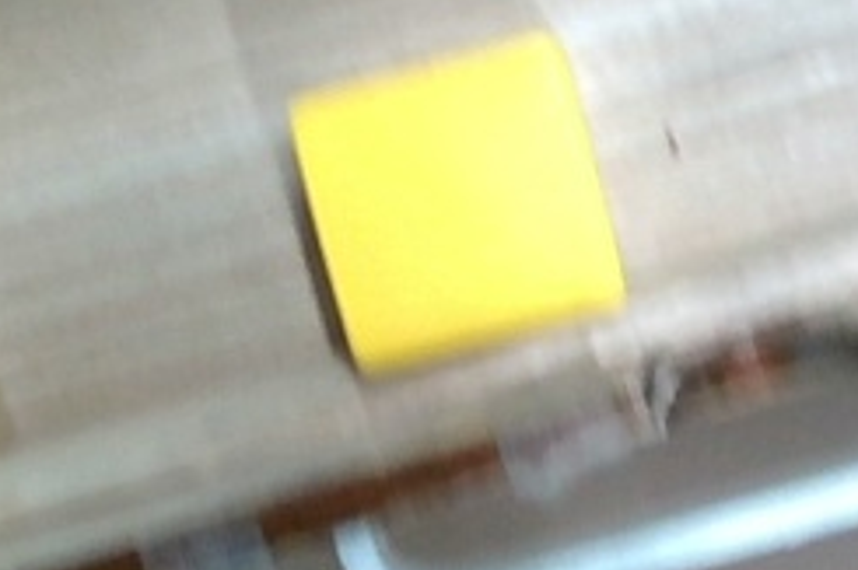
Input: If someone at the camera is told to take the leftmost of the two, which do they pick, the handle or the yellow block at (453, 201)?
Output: the yellow block
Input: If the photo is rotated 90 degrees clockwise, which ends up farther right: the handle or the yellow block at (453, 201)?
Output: the yellow block
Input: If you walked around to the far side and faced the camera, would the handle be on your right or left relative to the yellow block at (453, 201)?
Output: left
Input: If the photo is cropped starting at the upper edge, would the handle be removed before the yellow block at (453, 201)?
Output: no
